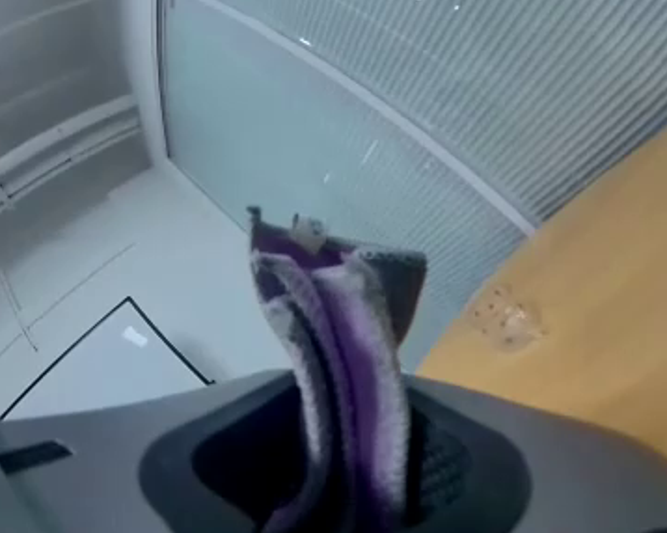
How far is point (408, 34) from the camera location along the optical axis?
1.648 feet

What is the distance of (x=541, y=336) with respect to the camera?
0.373 m

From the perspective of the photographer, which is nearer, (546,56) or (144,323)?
(546,56)

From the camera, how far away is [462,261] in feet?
2.840

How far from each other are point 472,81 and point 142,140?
2.249 m

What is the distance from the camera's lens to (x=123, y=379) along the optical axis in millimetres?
1083

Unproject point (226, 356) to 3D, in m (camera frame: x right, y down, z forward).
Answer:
(-0.576, 0.497, 1.467)

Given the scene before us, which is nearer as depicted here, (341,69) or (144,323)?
(341,69)

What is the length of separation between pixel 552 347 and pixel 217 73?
1.324 m

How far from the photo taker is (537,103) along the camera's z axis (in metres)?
0.454

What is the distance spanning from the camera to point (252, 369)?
147.3 centimetres

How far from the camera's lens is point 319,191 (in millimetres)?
1043

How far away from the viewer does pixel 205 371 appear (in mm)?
1421

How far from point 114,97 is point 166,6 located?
93.2cm

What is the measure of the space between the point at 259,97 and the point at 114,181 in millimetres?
1613

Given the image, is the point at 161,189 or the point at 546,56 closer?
the point at 546,56

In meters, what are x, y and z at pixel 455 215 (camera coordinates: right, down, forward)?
(0.358, -0.144, 0.770)

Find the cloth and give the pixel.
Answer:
[338, 369]
